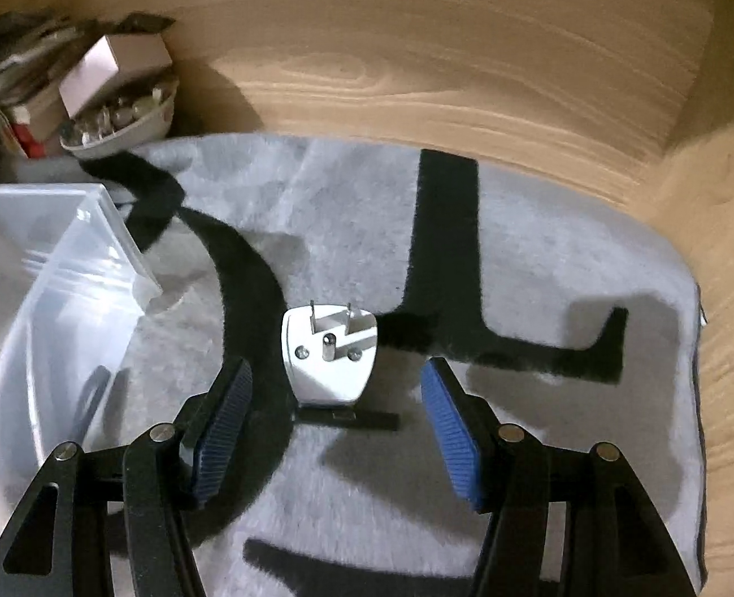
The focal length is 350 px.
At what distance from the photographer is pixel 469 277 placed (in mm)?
182

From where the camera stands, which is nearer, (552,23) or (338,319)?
(338,319)

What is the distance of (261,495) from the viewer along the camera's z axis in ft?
0.393

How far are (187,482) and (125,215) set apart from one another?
0.198 m

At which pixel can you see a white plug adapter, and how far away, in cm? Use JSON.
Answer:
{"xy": [330, 358], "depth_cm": 12.5}

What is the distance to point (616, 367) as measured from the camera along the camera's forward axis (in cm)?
15.9

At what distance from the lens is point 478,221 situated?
0.200 meters

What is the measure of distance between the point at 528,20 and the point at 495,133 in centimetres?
9.8

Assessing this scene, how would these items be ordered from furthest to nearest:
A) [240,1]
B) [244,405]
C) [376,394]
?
1. [240,1]
2. [376,394]
3. [244,405]

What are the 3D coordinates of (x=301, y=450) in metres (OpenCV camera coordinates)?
(-0.026, 0.063, 0.132)

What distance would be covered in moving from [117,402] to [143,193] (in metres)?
0.143

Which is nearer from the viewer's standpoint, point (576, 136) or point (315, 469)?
point (315, 469)

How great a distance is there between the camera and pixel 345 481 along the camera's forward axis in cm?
12.7

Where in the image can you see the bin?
(61, 267)

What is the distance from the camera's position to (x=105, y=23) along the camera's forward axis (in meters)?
0.167

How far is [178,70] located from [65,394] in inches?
10.48

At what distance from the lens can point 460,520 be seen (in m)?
0.120

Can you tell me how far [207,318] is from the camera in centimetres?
15.8

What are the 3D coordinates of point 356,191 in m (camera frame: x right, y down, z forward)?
(-0.006, -0.064, 0.204)
